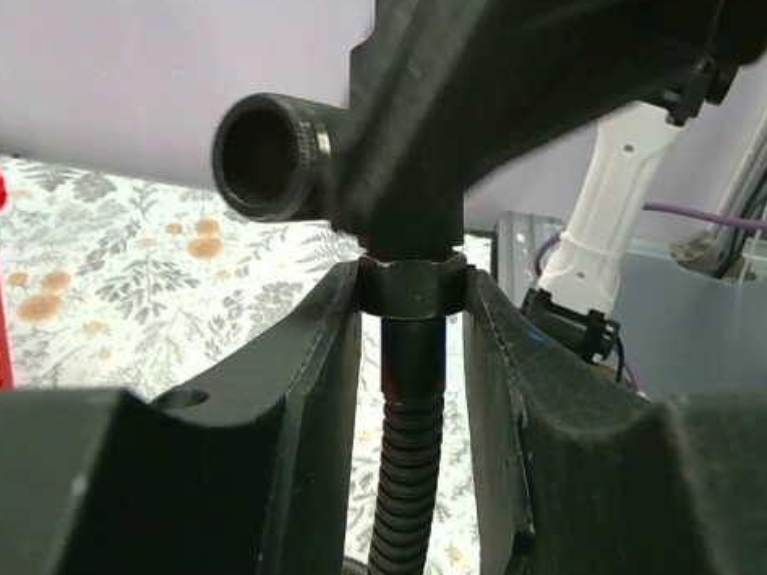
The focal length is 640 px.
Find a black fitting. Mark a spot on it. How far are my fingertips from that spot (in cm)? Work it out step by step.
Where the fingertips would meet: pixel (412, 280), depth: about 14.9 cm
Black fitting: pixel (274, 140), depth: about 10.9 cm
Forward = object depth - fingertip depth = 10.9 - 14.9 = -4.0 cm
Right of the fingertips: about -2.3 cm
Down from the fingertips: about -2.9 cm
Straight-line distance = sqrt(forward^2 + right^2 + down^2) = sqrt((-4.0)^2 + (-2.3)^2 + (-2.9)^2) = 5.4 cm
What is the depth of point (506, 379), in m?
0.082
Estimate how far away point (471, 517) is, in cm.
53.1
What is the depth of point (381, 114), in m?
0.093
